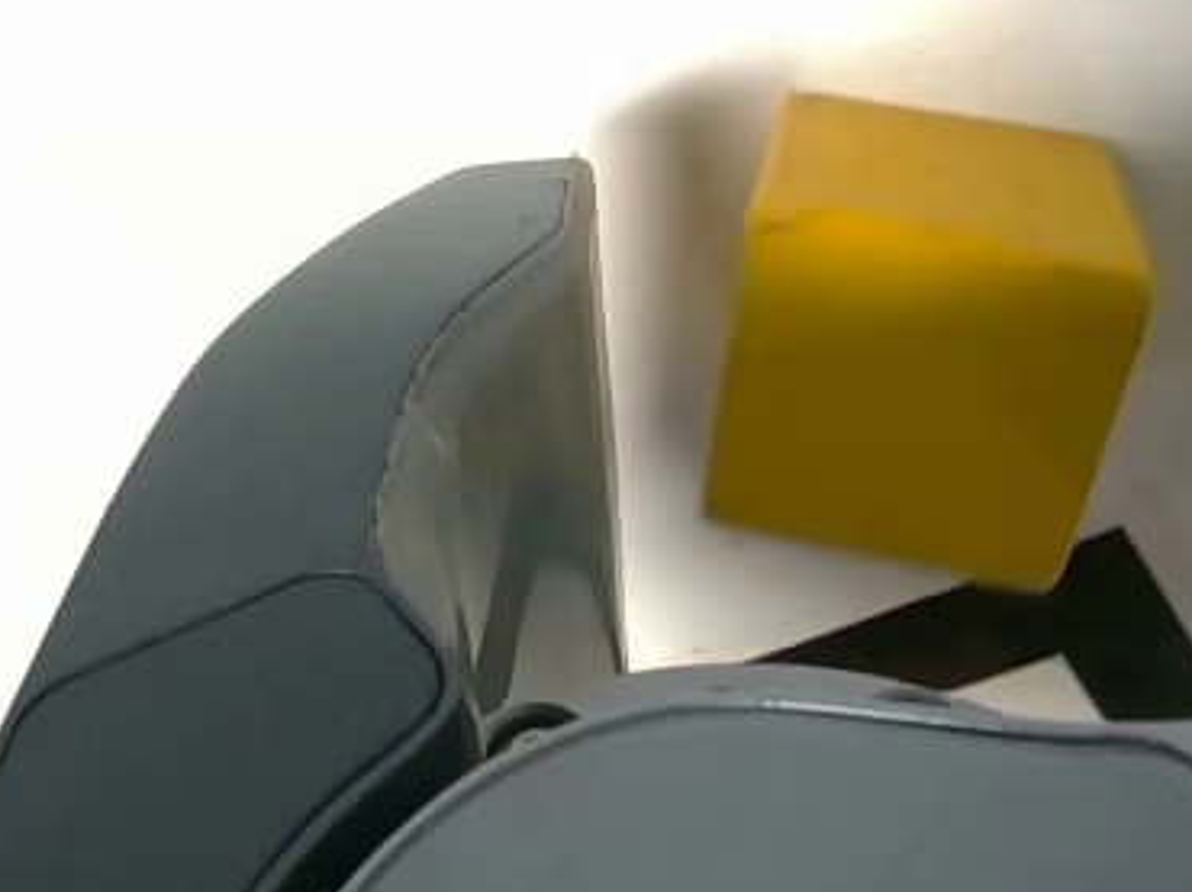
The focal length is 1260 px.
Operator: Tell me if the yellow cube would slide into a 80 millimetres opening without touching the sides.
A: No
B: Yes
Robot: B
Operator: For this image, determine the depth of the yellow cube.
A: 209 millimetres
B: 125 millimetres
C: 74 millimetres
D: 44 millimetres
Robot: B
